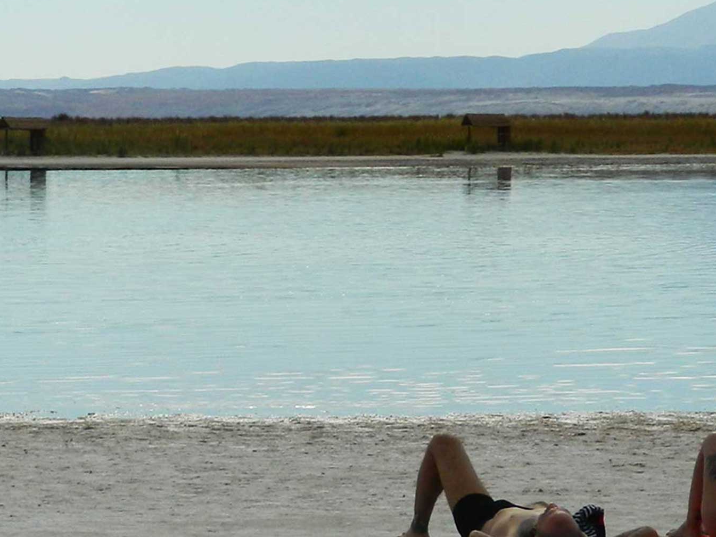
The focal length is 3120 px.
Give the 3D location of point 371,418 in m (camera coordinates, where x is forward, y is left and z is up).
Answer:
(21.12, -0.09, -1.01)

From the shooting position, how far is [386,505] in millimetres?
15809

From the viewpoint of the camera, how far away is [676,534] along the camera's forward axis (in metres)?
13.7

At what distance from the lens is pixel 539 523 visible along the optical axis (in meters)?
11.8

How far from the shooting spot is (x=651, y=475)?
17.2 metres

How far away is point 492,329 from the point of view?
101 ft

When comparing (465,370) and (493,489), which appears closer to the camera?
(493,489)

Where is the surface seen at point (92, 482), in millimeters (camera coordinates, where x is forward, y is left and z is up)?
(16942, 1440, -1163)

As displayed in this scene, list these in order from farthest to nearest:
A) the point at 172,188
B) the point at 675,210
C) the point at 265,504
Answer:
the point at 172,188
the point at 675,210
the point at 265,504

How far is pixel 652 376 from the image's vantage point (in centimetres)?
2536

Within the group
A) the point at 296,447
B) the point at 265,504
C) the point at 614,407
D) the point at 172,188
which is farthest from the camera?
the point at 172,188

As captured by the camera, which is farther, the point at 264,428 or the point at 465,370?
the point at 465,370

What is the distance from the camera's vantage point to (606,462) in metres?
17.9

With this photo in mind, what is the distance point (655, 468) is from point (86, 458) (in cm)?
332

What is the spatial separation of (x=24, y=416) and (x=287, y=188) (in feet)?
191

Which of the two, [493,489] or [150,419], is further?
[150,419]

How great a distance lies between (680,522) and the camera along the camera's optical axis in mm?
14849

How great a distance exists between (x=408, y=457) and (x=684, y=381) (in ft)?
23.0

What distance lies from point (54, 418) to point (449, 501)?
8476 mm

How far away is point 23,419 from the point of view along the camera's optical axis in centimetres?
2102

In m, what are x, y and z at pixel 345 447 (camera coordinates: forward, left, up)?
(18.89, 0.07, -1.09)

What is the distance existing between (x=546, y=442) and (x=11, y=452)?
3253 mm

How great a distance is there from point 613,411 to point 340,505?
20.6ft
